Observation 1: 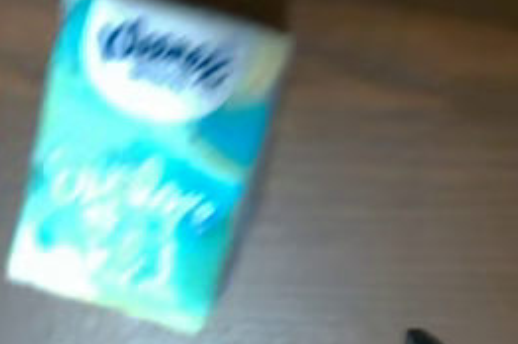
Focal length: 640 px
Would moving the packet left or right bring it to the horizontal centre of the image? Right.
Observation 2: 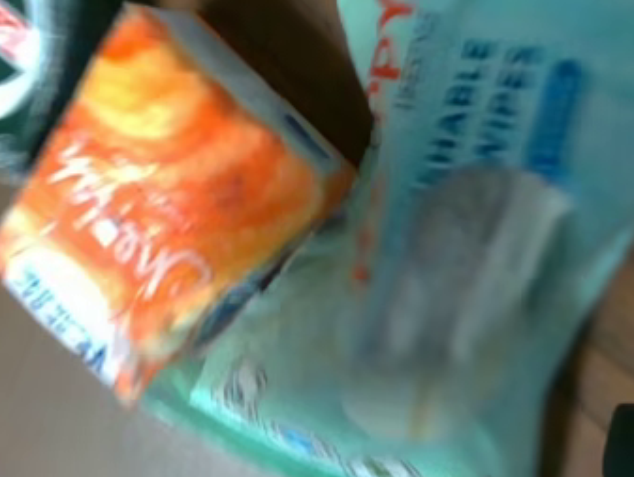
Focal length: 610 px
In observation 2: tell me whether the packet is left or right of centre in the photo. Left.
